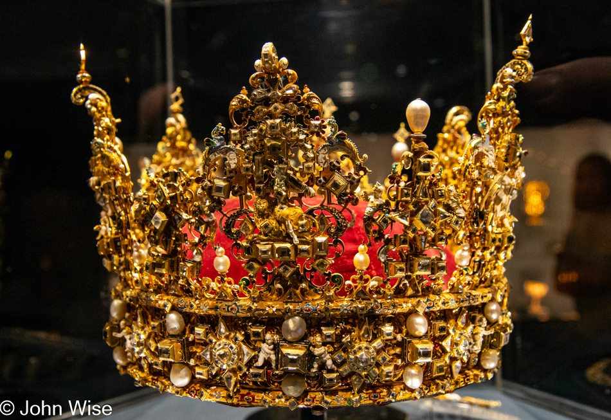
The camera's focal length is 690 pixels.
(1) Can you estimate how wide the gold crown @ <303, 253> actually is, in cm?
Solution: 22.1
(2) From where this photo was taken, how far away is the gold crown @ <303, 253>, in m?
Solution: 0.360
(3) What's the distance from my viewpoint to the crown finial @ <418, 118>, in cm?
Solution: 36.9
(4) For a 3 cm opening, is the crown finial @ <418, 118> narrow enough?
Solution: Yes
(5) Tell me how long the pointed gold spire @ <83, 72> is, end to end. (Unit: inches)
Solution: 1.0
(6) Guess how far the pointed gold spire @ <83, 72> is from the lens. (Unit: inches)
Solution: 16.7
